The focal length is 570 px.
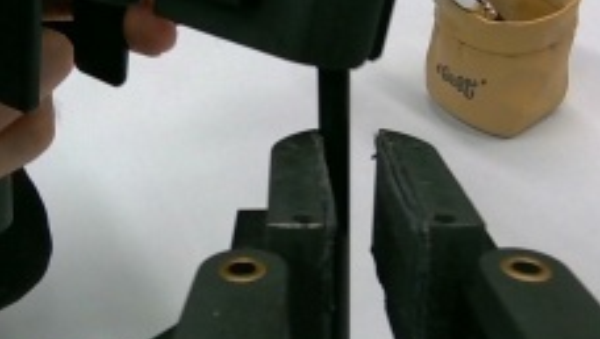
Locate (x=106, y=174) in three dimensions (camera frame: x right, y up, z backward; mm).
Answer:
(-125, -3, -371)

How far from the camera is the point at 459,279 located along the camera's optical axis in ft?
0.239

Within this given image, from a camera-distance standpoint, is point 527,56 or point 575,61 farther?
point 575,61

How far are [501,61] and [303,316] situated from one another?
0.269 meters

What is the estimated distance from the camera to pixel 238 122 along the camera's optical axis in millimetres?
393

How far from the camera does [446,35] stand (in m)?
0.326

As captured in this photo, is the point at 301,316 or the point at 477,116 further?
the point at 477,116

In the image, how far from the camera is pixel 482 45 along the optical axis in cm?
30.6

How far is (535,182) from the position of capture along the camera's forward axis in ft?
1.017

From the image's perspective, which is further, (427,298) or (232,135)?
(232,135)

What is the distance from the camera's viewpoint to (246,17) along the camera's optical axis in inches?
3.74

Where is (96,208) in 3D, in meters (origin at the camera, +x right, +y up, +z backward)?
(-0.124, -0.024, -0.348)

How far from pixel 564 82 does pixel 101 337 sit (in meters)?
0.287

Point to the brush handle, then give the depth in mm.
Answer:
[335, 98], 90 mm

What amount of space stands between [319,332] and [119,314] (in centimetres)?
23.8

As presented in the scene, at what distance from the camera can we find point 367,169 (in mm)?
337

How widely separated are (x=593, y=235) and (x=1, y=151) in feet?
0.845

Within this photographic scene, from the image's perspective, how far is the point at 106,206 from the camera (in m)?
0.348
